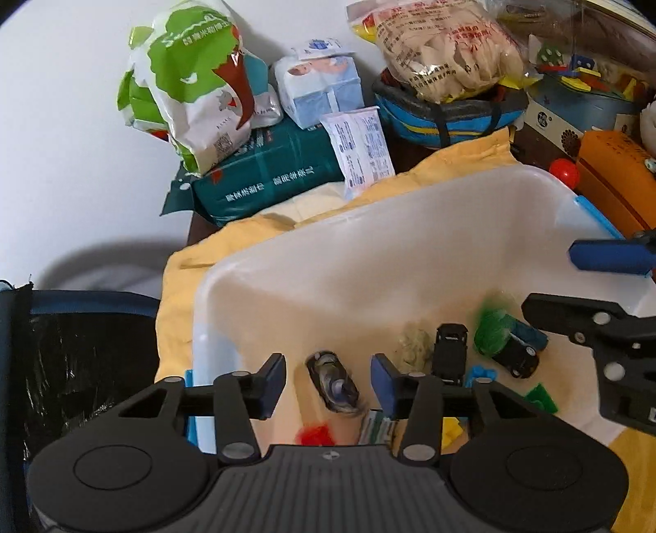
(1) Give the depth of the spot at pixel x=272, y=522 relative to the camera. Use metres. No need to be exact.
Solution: about 0.04 m
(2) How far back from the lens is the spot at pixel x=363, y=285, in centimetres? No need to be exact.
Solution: about 23 cm
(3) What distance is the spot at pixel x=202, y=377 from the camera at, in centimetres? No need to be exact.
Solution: about 14 cm
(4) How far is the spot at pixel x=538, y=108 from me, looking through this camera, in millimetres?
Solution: about 427 mm
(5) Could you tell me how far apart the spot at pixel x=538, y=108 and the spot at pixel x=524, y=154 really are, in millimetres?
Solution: about 149 mm
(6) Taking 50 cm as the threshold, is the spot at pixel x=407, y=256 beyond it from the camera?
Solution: no
